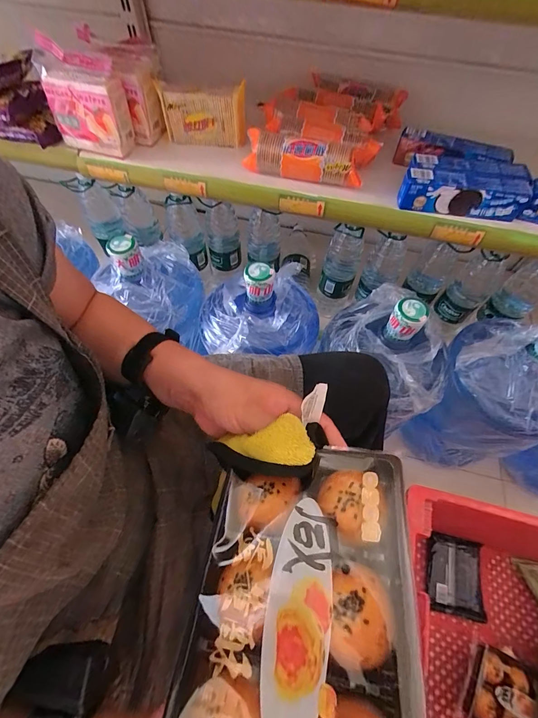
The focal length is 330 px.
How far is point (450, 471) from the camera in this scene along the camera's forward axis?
0.915 metres

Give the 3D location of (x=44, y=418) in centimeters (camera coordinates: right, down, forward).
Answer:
(-15.2, 4.0, 22.1)

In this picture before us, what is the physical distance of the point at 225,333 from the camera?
675 millimetres

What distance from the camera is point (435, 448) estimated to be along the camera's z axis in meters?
0.848

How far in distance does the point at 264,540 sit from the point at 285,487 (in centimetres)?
4.3

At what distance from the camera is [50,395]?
22.7cm

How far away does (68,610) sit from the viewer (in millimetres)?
287

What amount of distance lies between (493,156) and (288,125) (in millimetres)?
395

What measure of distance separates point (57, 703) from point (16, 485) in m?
0.160

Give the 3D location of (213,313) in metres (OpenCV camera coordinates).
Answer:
(-0.120, -0.097, 0.700)

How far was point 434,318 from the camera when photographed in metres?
0.622

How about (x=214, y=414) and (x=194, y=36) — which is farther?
(x=194, y=36)

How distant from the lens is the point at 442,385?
0.650 metres

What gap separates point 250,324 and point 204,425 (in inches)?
14.46

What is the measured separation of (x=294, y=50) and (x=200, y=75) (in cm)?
20.6

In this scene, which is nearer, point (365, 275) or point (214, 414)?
point (214, 414)

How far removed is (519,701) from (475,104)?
127.7 centimetres

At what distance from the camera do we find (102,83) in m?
0.565

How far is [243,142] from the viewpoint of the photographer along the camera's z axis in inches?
26.82

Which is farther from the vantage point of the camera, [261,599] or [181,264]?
[181,264]

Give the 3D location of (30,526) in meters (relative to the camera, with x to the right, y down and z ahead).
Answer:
(-0.143, 0.100, 0.195)

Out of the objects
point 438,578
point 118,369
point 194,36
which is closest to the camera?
point 118,369

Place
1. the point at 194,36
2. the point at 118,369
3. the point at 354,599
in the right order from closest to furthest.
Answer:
the point at 354,599, the point at 118,369, the point at 194,36
